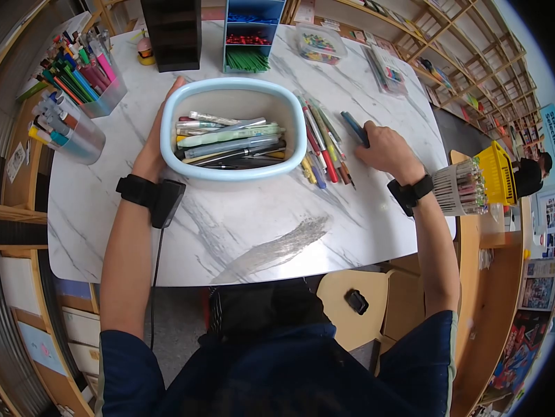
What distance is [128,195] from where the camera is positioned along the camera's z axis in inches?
9.08

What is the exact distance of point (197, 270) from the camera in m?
0.30

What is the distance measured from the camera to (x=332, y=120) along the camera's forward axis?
384 mm

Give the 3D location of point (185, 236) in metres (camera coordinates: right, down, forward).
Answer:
(-0.137, 0.042, 0.299)

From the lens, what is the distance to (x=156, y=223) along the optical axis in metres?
0.26

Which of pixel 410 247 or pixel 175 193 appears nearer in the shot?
pixel 175 193

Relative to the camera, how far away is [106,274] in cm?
20.7

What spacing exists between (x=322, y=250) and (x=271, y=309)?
201 mm

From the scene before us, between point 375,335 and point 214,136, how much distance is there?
3.016ft

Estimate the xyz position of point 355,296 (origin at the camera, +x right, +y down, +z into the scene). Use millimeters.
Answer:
(278, 301, 663)

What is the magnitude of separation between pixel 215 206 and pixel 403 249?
1.244 feet

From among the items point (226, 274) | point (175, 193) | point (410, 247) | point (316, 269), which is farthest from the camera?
point (410, 247)

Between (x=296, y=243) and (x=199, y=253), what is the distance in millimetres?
153

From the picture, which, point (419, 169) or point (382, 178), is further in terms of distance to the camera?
point (382, 178)

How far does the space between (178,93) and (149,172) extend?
114mm

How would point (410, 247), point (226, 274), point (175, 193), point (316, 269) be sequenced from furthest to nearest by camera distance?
point (410, 247)
point (316, 269)
point (226, 274)
point (175, 193)

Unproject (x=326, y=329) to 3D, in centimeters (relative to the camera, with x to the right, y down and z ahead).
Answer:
(11.6, 26.8, 41.3)

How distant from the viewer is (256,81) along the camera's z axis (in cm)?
22.9

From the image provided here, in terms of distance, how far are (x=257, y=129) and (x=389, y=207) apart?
0.985ft

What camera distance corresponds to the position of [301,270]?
33.9 centimetres

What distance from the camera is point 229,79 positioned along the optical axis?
222 mm

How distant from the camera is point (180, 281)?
0.939 ft
